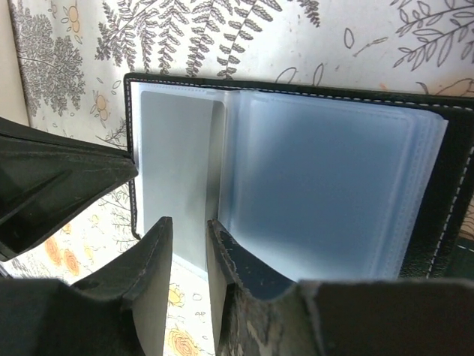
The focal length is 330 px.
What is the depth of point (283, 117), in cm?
12.7
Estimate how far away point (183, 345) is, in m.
0.22
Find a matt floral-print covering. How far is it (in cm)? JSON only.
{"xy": [420, 46], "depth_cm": 9.6}
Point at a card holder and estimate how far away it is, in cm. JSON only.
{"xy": [331, 172], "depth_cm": 11.9}
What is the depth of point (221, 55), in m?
0.14
